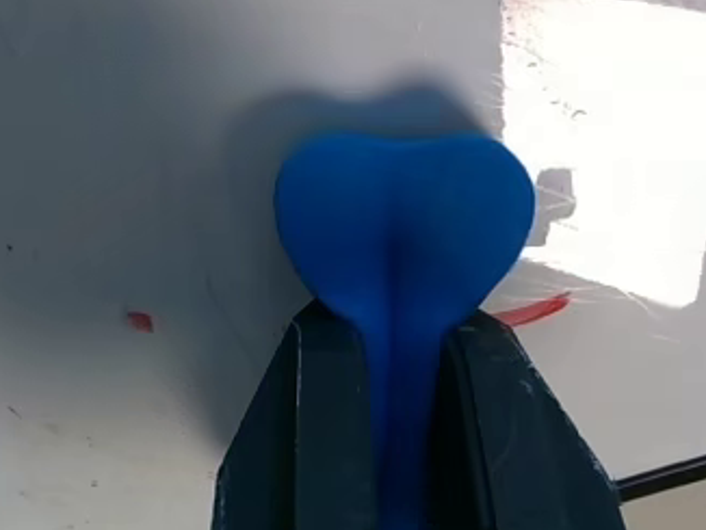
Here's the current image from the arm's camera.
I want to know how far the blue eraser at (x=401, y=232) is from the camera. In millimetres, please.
113
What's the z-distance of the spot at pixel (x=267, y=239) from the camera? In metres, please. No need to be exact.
0.14
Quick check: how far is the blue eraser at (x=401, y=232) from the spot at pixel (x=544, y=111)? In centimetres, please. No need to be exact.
4
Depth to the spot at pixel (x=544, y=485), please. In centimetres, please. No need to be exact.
9
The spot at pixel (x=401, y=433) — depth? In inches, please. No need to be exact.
4
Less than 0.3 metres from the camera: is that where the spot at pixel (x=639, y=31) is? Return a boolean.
True
